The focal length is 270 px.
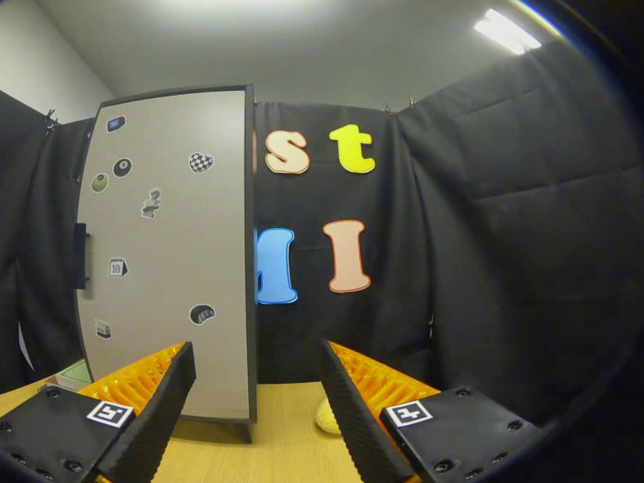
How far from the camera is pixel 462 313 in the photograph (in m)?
0.805

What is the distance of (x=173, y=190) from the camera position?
42.0 centimetres

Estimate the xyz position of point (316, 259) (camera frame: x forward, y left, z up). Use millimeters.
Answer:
(1039, 21, -83)

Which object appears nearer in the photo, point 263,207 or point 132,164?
point 132,164

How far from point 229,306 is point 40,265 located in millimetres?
963

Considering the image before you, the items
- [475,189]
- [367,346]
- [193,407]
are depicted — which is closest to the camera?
[193,407]

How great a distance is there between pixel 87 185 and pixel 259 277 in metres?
0.714

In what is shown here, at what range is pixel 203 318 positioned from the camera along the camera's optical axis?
0.411 metres

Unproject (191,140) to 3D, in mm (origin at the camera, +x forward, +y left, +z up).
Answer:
(439, 252, 235)

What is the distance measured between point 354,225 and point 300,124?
0.632 metres

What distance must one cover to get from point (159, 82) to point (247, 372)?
2924 mm

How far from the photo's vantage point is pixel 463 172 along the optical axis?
0.869m

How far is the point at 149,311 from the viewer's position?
0.385 m

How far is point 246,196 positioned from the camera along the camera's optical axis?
0.461 meters

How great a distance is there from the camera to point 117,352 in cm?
35.3

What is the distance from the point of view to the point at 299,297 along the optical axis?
3.269ft

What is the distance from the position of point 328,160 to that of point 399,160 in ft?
1.139

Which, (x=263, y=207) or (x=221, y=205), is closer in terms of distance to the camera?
(x=221, y=205)

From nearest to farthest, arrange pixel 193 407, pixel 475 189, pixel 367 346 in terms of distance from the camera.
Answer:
pixel 193 407 < pixel 475 189 < pixel 367 346

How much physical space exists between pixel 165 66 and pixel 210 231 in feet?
8.254

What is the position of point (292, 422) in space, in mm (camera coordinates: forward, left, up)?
(494, 36, -500)

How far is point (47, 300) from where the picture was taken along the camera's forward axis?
0.587 metres
